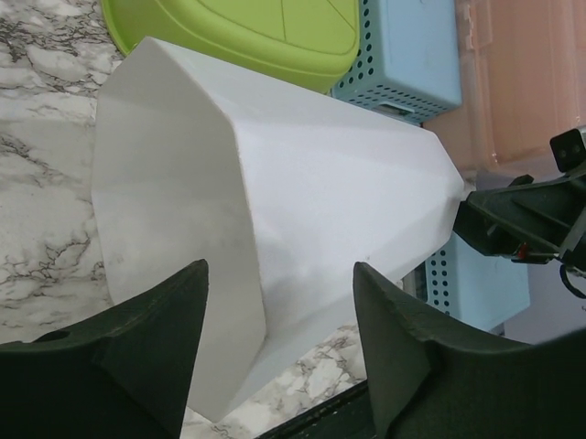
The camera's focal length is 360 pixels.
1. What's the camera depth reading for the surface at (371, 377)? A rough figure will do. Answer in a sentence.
From where the picture was taken, the surface at (371, 377) is about 10 cm away.
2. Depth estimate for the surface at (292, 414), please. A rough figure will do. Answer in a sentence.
From the viewpoint of this photo, the surface at (292, 414) is 41 cm away.
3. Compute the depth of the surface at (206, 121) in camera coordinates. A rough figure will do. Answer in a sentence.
Along the camera's viewing axis, the surface at (206, 121) is 16 cm out.
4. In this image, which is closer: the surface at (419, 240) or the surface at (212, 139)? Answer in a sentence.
Between the surface at (419, 240) and the surface at (212, 139), the one closer to the camera is the surface at (212, 139).
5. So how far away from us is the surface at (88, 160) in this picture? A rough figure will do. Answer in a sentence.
From the look of it, the surface at (88, 160) is 29 cm from the camera.
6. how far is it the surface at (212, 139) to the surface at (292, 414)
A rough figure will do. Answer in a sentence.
The surface at (212, 139) and the surface at (292, 414) are 36 cm apart.
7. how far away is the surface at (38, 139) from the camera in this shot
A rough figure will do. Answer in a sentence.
The surface at (38, 139) lies at roughly 27 cm from the camera.
